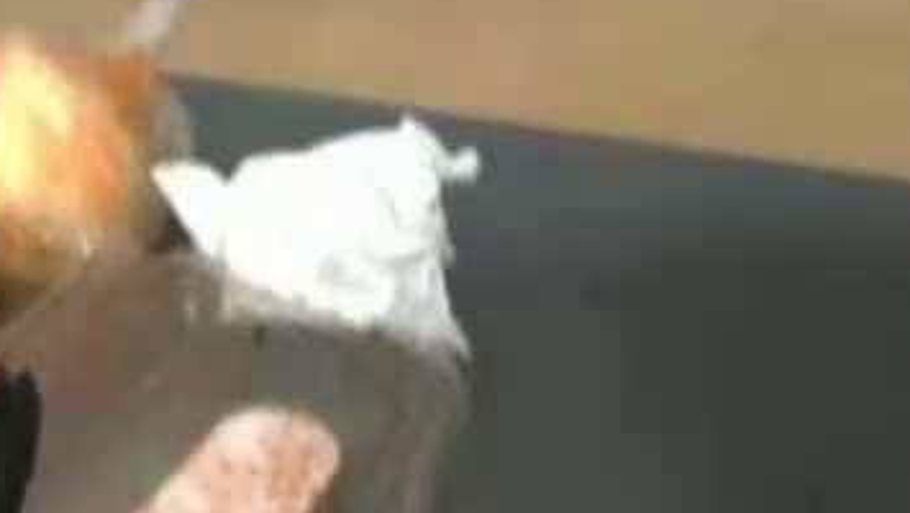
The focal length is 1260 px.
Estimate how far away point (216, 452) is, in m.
0.347
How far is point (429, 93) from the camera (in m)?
0.571
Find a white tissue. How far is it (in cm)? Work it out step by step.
Location: (331, 229)
Endpoints: (177, 217), (448, 237)
Span in pixels = √((448 − 177)² + (237 − 217)²) = 272 px
Actual span ≈ 9.5 cm
Distance = focal length × actual span / span in pixels = 1260 × 9.5 / 272 = 44.0 cm
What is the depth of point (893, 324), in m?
0.412
